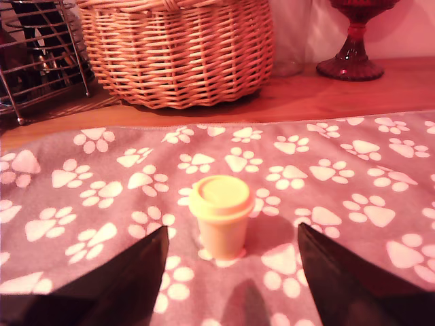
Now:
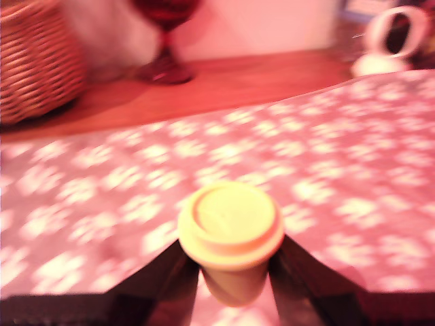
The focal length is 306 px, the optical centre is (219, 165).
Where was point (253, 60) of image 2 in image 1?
out of view
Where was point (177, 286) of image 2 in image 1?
on the gripper
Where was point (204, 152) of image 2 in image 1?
[431, 154]
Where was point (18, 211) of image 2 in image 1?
hidden
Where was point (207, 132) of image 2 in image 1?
[424, 131]
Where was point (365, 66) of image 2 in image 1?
out of view
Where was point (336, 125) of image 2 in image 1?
out of view
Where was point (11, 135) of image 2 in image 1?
[205, 118]
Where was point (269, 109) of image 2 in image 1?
out of view
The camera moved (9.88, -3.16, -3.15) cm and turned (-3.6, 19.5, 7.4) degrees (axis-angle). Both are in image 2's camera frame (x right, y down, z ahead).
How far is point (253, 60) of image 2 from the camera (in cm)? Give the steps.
Match in image 1: out of view, so can't triangulate
Depth by eye ≈ 62.2 cm
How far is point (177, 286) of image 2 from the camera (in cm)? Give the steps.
Match in image 1: it moves with the camera, so can't triangulate
Depth by eye ≈ 9.0 cm
